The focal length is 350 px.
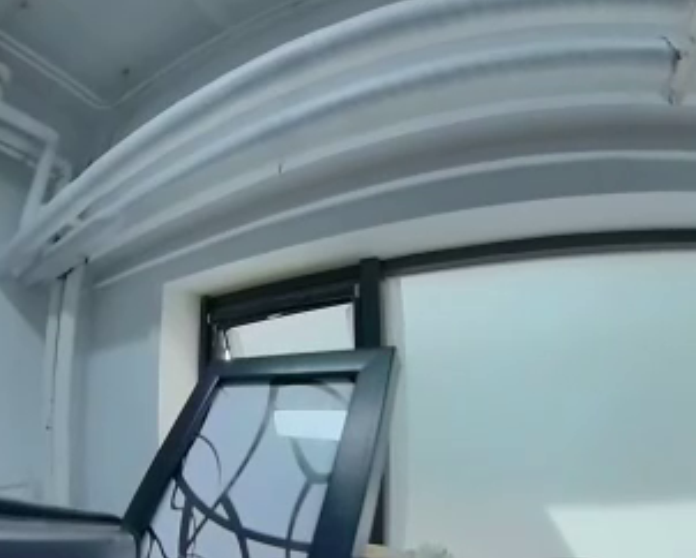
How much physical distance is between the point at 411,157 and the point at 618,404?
3.746 feet

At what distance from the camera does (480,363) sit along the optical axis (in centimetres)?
127.7

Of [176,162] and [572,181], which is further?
[176,162]

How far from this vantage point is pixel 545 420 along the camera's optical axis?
111.9cm

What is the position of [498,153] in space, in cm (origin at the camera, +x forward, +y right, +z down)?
(114.7, 49.1, -42.9)

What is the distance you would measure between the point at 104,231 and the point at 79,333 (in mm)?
758

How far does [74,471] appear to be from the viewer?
52.86 inches

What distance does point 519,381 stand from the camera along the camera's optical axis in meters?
1.203

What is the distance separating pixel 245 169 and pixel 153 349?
3.045ft

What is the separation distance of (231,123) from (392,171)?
0.555 metres

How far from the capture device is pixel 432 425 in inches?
49.38

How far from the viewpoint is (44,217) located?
49.34 inches

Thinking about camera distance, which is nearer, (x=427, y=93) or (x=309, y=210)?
(x=427, y=93)

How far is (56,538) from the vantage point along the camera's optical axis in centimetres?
6.3

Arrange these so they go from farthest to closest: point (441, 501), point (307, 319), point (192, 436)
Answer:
point (307, 319) > point (441, 501) > point (192, 436)

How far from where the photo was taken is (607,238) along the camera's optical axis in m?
1.206

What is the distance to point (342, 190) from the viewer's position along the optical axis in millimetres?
1319

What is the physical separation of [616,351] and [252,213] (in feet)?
4.939

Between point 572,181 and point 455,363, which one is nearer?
point 572,181

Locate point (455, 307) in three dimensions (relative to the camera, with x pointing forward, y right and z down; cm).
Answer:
(138.6, 42.9, 10.4)

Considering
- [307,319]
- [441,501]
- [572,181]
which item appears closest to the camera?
[572,181]

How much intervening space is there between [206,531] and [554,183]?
4.109ft

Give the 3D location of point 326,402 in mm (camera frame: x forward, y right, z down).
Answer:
(137, -9, 50)
